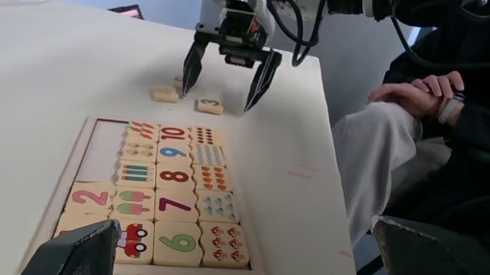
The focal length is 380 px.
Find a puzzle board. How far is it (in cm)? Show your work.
Pixel: (164, 179)
Endpoints: (53, 195), (246, 210)
Size in pixels = √((246 - 53)² + (210 - 195)²) = 194 px
True size ≈ 12.9 cm
Distance from the camera = focal length × true size / size in pixels = 380 × 12.9 / 194 = 25.3 cm
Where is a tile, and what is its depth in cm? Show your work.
Pixel: (176, 238)
Endpoints: (154, 243), (198, 244)
Size in pixels = √((198 - 154)² + (244 - 243)²) = 44 px
True size ≈ 2.6 cm
Distance from the camera = focal length × true size / size in pixels = 380 × 2.6 / 44 = 22.5 cm
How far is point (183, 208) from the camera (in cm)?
25.1
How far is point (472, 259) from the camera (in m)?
0.07
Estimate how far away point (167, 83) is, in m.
0.46
